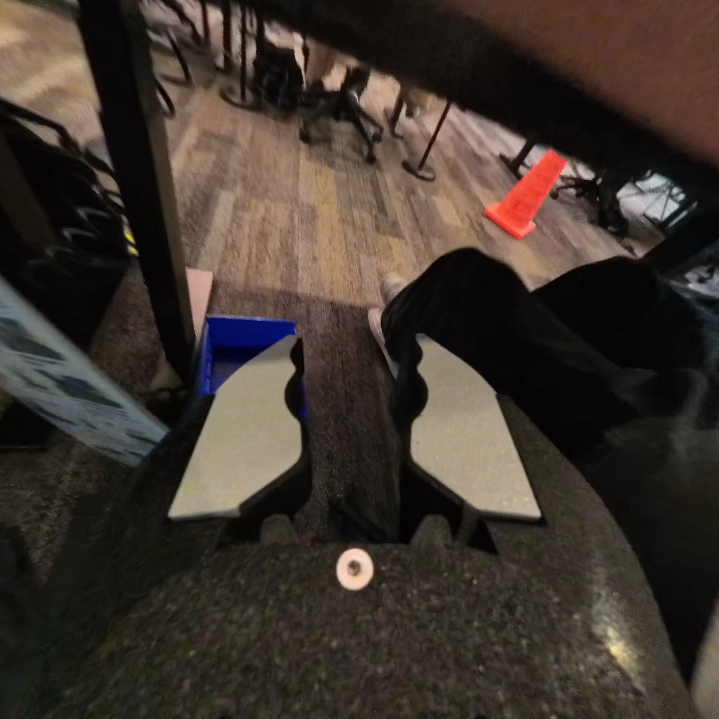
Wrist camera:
the surface at column 538, row 187 minus the surface at column 613, row 469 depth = 1.6 meters
depth reading for the surface at column 502, row 110 = 0.2 meters
depth order the surface at column 534, row 230 vs the surface at column 362, row 180 - farther = the surface at column 534, row 230
depth of the surface at column 509, row 352 = 0.3 meters
distance the surface at column 502, row 110 to the surface at column 538, row 187 = 2.1 meters
3D dist the surface at column 451, row 206 to the surface at column 362, row 180 = 0.6 meters
depth at the surface at column 451, row 206 = 1.9 meters
